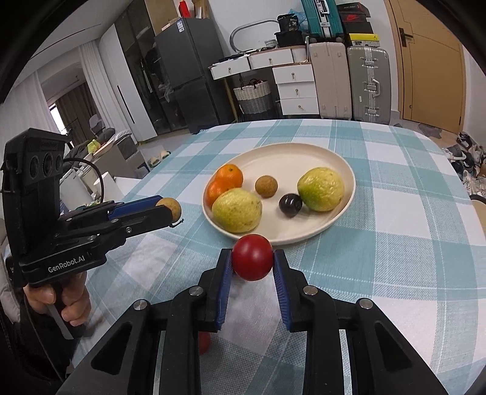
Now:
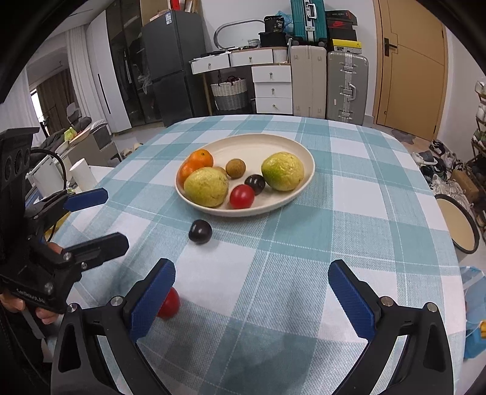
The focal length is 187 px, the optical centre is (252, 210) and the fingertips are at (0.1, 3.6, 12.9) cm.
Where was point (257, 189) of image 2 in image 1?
[293, 211]
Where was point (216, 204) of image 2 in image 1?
[248, 230]
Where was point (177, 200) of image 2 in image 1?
[206, 222]
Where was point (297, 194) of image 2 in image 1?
[338, 216]
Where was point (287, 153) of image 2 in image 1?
[326, 169]
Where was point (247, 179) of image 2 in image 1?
[282, 200]
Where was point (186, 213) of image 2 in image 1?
[216, 237]
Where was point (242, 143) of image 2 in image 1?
[272, 154]
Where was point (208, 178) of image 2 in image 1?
[239, 203]
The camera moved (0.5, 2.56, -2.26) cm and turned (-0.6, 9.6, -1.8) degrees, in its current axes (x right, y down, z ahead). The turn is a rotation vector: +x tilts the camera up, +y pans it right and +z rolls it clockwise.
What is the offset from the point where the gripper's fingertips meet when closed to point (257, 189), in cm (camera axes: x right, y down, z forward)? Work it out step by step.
Same point in image 1: (293, 211)
Lens distortion: small
Without the rotation = (293, 211) rotated by (0.6, -9.6, 1.8) degrees = (261, 210)
Shift in y = 210 - 189 = 21 px
Pixels from centre = 210 - 210 = 0 px
Depth = (focal length * move down - pixels from centre * move ahead) / shift = (187 * 2.56 - 0 * (-2.26)) / 21 = (478.72 - 0) / 21 = 478.72 / 21 = 22.8 cm
Right of the camera = (x - centre x) * depth / focal length = (257 - 252) * 22.8 / 187 = 0.6 cm
Down from the camera = (y - centre y) * depth / focal length = (189 - 210) * 22.8 / 187 = -2.6 cm
Offset = (right, down, depth) - fingertips = (0.6, -2.6, 22.8) - (0.1, 3.6, 12.9) = (0.5, -6.2, 9.9) cm
Between the fingers? no
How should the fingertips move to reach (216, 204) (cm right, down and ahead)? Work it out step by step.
Same point in image 1: (248, 230)
Lens distortion: small
Without the rotation = (248, 230) rotated by (0.6, -9.6, 1.8) degrees = (216, 228)
Shift in y = 228 - 204 = 24 px
Pixels from centre = 228 - 210 = 18 px
Depth = (focal length * move down - pixels from centre * move ahead) / shift = (187 * 2.56 - 18 * (-2.26)) / 24 = (478.72 - (-40.68)) / 24 = 519.4 / 24 = 21.6 cm
Right of the camera = (x - centre x) * depth / focal length = (216 - 252) * 21.6 / 187 = -4.2 cm
Down from the camera = (y - centre y) * depth / focal length = (204 - 210) * 21.6 / 187 = -0.7 cm
Offset = (right, down, depth) - fingertips = (-4.2, -0.7, 21.6) - (0.1, 3.6, 12.9) = (-4.3, -4.3, 8.7) cm
Between the fingers? no
